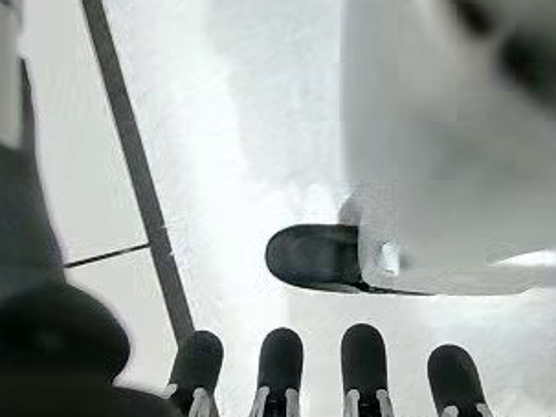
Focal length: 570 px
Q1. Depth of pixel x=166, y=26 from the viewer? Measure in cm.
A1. The camera is 56.4 cm from pixel x=166, y=26.

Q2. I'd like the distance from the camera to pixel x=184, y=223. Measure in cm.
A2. Approximately 56.3 cm.

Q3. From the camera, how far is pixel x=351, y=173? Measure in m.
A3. Close to 0.546 m.

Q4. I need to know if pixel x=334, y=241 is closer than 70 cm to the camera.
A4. yes

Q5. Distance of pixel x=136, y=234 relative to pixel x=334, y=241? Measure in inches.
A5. 7.2 in

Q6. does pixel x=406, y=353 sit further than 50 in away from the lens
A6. no

